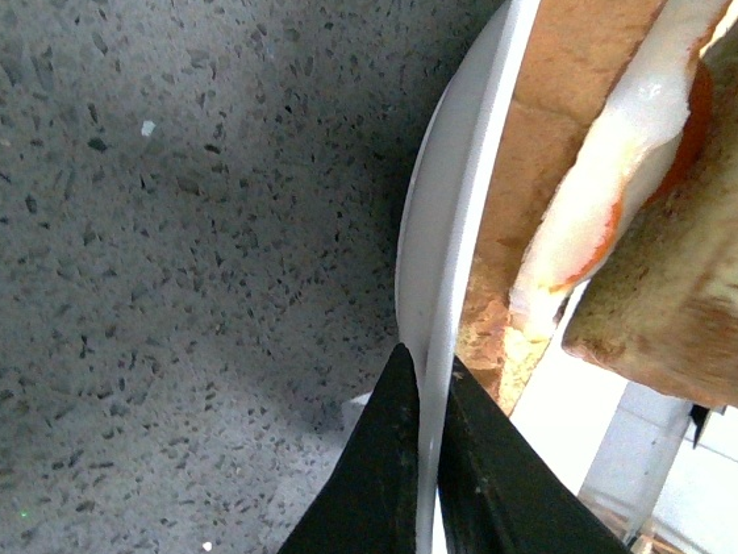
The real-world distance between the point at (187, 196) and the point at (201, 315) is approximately 2.5 centimeters.
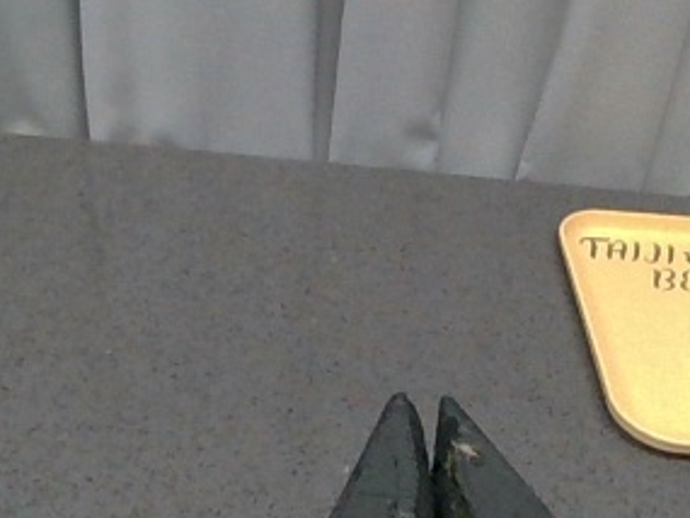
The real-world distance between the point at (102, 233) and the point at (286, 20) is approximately 19.6 centimeters.
